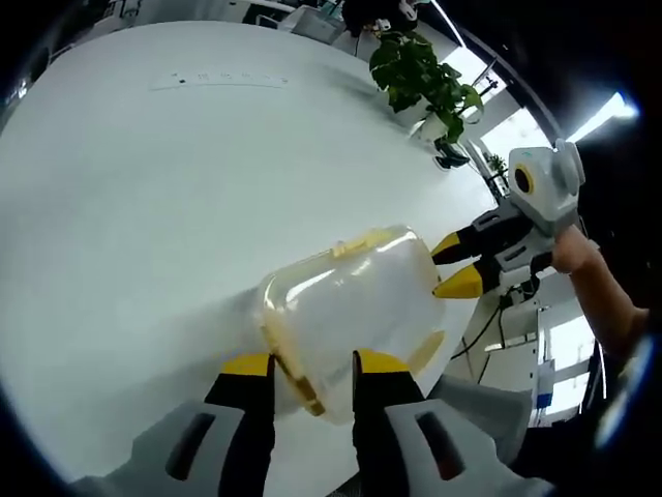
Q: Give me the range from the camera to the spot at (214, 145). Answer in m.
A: around 0.212 metres
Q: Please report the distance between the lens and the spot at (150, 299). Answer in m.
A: around 0.130 metres
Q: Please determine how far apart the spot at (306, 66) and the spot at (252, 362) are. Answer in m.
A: around 0.656 metres
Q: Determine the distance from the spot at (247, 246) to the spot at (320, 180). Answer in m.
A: around 0.137 metres
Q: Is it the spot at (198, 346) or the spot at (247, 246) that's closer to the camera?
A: the spot at (198, 346)
